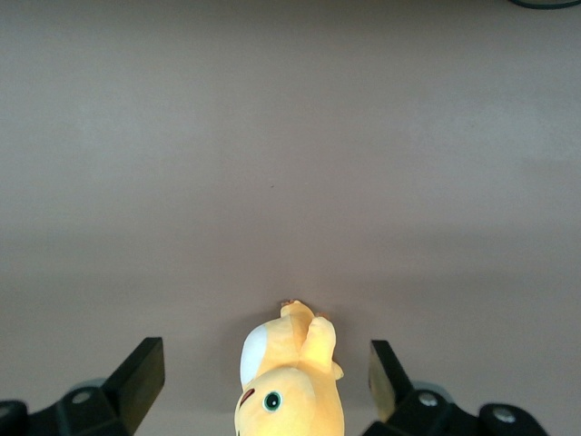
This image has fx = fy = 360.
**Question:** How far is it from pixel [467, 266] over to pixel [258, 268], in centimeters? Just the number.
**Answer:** 31.3

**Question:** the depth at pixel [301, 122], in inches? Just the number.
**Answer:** 20.4

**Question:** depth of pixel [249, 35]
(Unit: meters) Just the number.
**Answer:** 0.505

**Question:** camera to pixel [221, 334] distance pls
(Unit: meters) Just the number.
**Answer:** 0.557

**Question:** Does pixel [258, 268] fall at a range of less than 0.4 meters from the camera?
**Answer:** No.

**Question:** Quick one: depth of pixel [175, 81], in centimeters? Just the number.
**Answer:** 51.4

